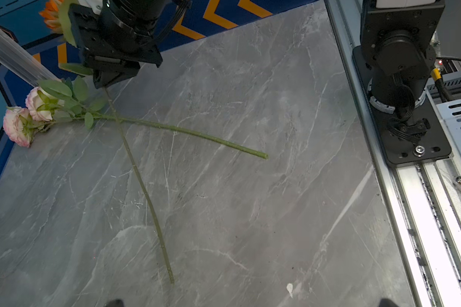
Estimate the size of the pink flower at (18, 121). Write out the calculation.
True size ≈ 7.1 cm
Opposite edges: (17, 144), (19, 107)
Apparent size = sqrt((19 - 17)^2 + (144 - 107)^2) = 37 px
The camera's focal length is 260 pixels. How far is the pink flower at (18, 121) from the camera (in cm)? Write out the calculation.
Depth = focal length * true size / apparent size = 260 * 7.1 / 37 = 49.9 cm
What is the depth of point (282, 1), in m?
0.556
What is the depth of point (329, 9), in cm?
47.4
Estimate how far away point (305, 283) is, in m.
0.290
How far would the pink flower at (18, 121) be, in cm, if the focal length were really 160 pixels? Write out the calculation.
Depth = focal length * true size / apparent size = 160 * 7.1 / 37 = 30.7 cm
